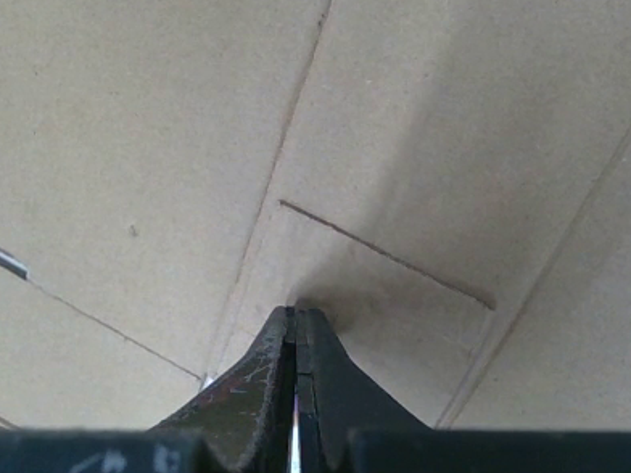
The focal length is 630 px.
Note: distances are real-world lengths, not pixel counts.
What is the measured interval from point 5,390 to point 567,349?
17.5 cm

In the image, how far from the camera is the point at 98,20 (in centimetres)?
14.3

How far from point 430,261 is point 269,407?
6.1cm

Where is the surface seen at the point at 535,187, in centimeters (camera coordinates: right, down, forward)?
(4.3, -1.0, 12.3)

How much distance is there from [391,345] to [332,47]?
6.8cm

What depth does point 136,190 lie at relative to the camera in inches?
6.15

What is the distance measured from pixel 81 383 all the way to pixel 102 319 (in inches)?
1.10

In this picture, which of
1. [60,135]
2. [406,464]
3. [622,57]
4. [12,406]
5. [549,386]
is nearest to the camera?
[406,464]

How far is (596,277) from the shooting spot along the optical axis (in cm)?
12.5

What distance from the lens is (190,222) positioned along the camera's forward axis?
15.4cm

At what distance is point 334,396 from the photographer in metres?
0.091

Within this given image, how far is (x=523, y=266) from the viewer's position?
0.425 feet

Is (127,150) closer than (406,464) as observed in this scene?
No

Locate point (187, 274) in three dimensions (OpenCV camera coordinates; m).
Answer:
(-0.033, 0.010, 0.160)

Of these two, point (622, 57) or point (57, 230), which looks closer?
point (622, 57)

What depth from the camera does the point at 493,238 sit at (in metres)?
0.129

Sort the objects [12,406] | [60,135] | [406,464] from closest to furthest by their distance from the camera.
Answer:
[406,464] → [60,135] → [12,406]

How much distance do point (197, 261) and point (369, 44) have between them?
68 mm

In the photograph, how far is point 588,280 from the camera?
12.6 centimetres

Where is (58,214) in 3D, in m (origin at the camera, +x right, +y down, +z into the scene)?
(-0.069, -0.006, 0.168)

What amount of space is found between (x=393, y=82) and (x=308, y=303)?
0.182 feet

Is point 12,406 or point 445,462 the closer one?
point 445,462

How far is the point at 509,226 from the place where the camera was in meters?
0.127
